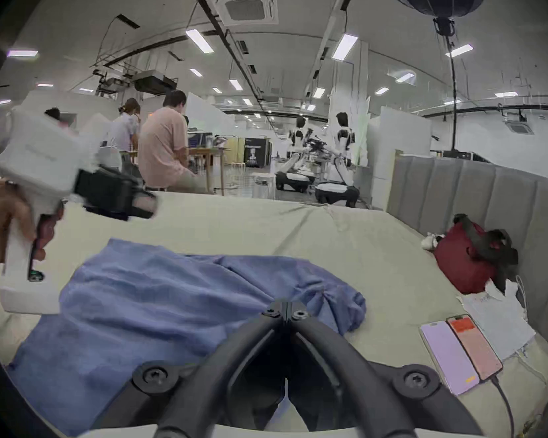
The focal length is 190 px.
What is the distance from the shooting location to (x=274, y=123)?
7001mm

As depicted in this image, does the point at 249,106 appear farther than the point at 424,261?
Yes

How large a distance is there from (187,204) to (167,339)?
2.254ft

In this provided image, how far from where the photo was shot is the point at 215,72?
5645 mm

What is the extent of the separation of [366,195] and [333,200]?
2.545 ft

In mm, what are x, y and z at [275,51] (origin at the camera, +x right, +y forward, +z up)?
(-82, 4843, 5781)

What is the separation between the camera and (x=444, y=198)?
506 millimetres

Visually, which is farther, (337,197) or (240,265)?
(337,197)

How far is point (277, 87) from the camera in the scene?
6.70 metres

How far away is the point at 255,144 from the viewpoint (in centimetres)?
690.8

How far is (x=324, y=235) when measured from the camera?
60.0cm

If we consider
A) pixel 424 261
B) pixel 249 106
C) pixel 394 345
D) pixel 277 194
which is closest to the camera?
pixel 394 345

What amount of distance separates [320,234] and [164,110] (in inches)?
59.96

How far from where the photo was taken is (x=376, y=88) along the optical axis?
501.1 centimetres

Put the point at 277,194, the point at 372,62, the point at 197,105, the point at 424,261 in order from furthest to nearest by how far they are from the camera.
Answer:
the point at 197,105 > the point at 372,62 > the point at 277,194 > the point at 424,261

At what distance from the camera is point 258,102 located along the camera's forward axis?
688.3cm

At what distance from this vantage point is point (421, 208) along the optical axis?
2.135 feet

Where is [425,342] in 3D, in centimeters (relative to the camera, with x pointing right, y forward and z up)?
(24.0, 19.2, -20.4)

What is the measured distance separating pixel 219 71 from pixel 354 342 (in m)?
8.18

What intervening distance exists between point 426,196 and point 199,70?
8239 millimetres

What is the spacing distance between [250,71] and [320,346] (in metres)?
8.60

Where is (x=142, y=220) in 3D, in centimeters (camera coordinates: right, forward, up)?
(-47.6, 57.8, -0.6)

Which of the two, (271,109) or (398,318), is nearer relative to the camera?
(398,318)
